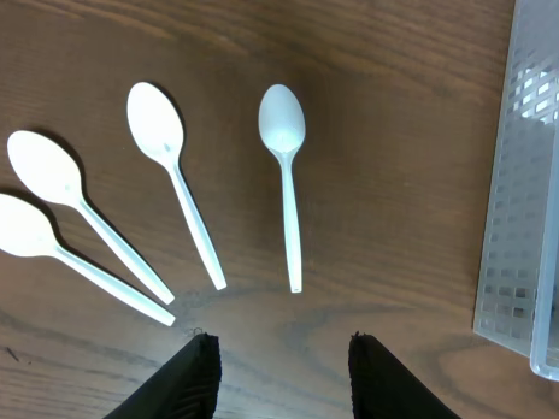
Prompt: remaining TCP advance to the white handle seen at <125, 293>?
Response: Looks like 16.7 cm.

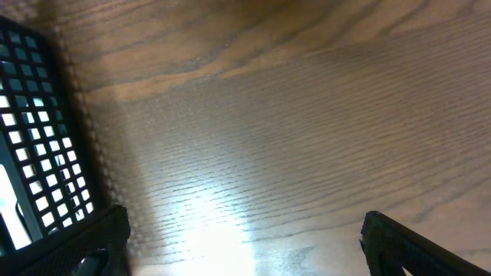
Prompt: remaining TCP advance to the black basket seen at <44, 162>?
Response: Looks like 8.7 cm.

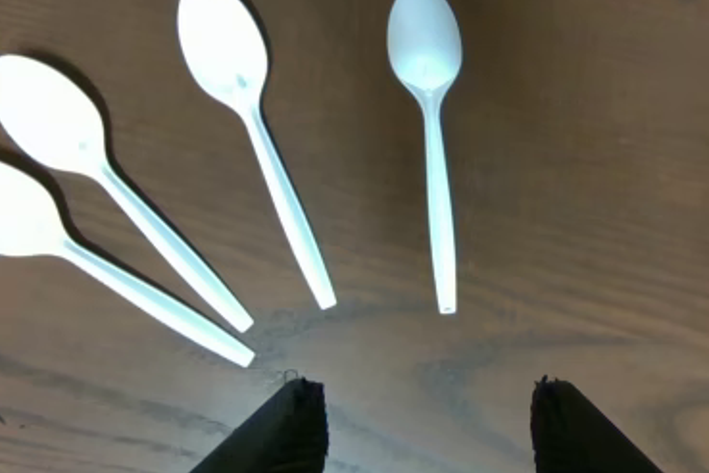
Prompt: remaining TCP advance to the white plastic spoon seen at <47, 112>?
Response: Looks like 20.9 cm.

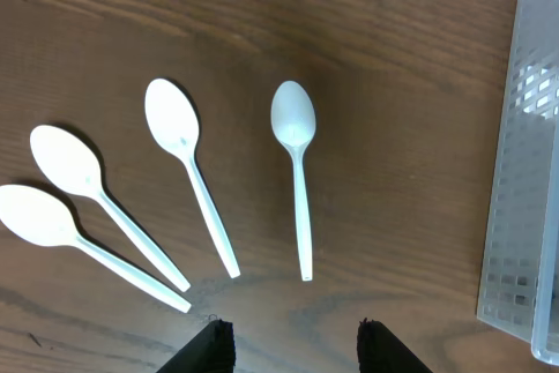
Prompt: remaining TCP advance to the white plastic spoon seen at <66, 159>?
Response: Looks like 20.9 cm.

